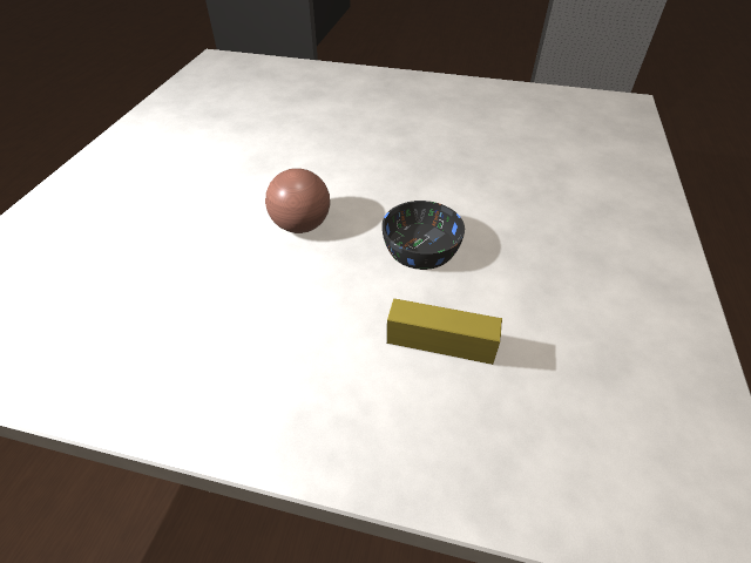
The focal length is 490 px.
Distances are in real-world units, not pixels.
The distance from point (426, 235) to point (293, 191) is 14 centimetres.
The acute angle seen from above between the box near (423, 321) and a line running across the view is 14 degrees.
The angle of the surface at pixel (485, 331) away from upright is 89 degrees.
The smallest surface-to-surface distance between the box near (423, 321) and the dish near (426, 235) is 6 centimetres.
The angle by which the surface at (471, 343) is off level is 90 degrees.
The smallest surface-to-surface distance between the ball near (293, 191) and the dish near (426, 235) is 6 centimetres.
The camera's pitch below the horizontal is 46 degrees.
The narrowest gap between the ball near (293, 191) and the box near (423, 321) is 13 centimetres.
